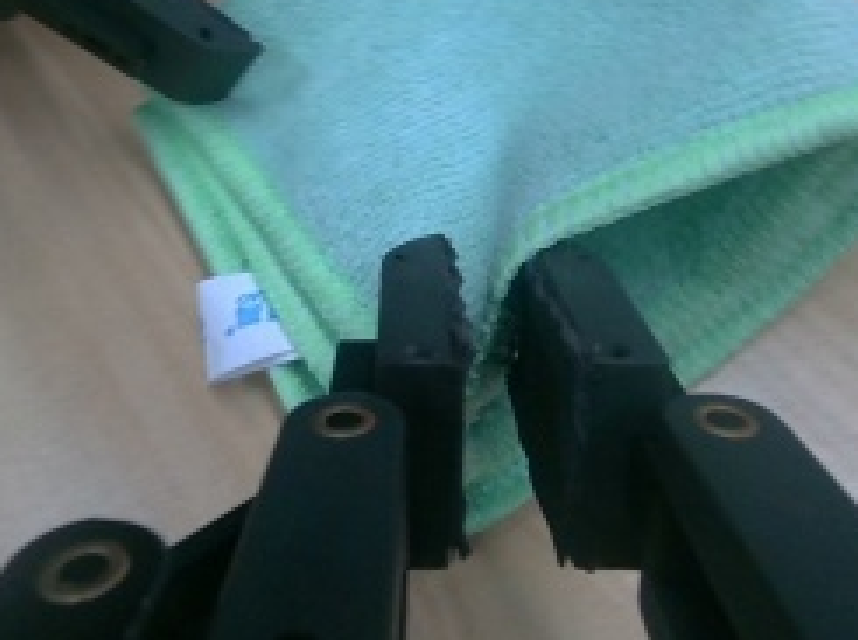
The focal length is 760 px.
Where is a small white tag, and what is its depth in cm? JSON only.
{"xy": [246, 344], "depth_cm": 12.8}
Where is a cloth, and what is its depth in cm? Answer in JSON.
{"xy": [565, 64], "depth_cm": 13.0}
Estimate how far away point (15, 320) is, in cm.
17.1
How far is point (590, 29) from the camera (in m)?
0.131
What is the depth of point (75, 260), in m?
0.176
